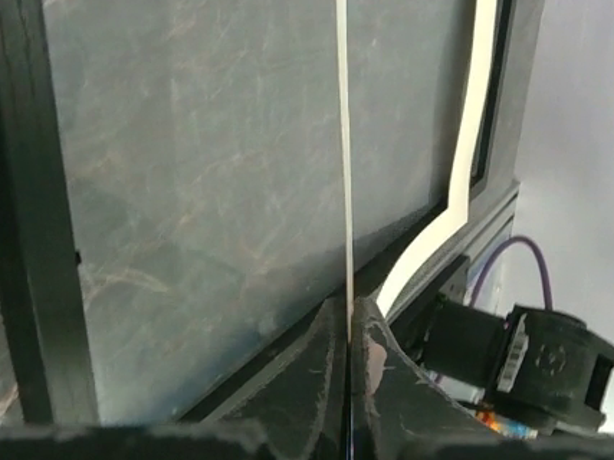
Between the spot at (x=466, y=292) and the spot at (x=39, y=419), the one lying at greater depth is the spot at (x=466, y=292).
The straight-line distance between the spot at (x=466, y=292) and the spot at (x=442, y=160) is 0.21m.
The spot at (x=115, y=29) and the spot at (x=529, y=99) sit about 0.60m from each other.
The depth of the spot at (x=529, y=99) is 0.69m.
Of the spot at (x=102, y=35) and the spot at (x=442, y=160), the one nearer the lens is the spot at (x=102, y=35).
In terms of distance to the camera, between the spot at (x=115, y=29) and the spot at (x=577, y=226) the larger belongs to the spot at (x=577, y=226).
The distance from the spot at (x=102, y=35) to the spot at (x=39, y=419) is 0.11m.
